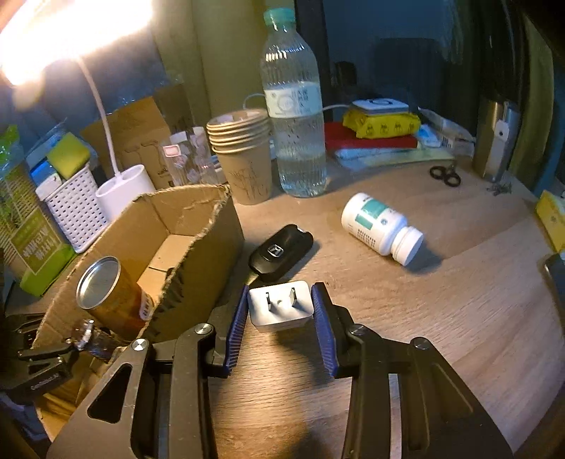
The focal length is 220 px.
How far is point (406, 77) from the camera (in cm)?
40.5
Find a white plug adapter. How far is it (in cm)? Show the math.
Position in the image: (281, 306)
Edge pixels: (276, 284), (284, 327)
Span in the image = √((284 − 276)² + (327 − 284)²) = 44 px
Physical span ≈ 2.3 cm
Depth = focal length × physical span ÷ span in the image = 220 × 2.3 ÷ 44 = 11.5 cm
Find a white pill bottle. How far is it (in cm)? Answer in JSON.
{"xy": [382, 227], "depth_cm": 17.0}
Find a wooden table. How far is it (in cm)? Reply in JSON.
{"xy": [441, 317], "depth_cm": 13.3}
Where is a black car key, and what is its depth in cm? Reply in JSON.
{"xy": [281, 252], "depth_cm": 19.2}
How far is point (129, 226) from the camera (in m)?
0.193
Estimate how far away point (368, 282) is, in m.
0.174
